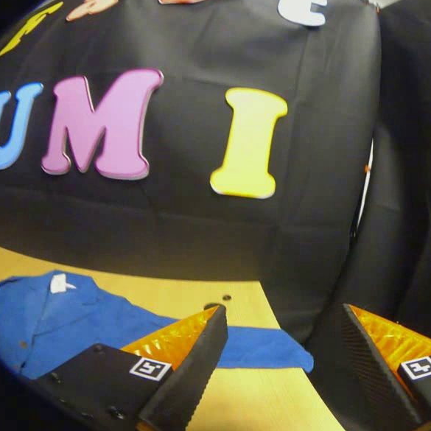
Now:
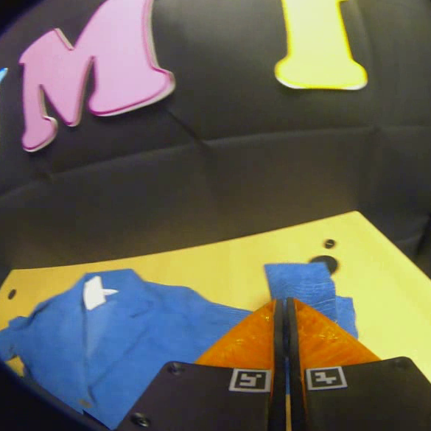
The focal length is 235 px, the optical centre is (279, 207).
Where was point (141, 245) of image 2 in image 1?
[102, 264]
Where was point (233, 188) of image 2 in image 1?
[169, 246]
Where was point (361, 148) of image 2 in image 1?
[263, 236]
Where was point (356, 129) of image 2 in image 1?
[261, 223]
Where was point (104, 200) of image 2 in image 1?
[87, 227]
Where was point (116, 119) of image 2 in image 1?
[108, 179]
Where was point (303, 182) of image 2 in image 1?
[216, 252]
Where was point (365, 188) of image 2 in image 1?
[265, 266]
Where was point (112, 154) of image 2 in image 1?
[102, 201]
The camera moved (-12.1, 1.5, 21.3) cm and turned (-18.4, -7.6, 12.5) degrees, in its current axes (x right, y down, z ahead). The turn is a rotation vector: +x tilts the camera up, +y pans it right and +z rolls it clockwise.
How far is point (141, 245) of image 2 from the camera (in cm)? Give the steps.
Match in image 1: (102, 264)
Lens distortion: too large to triangulate
Depth ≈ 44.5 cm
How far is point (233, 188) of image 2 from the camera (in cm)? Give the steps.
Match in image 1: (169, 246)
Lens distortion: too large to triangulate
Depth ≈ 42.0 cm
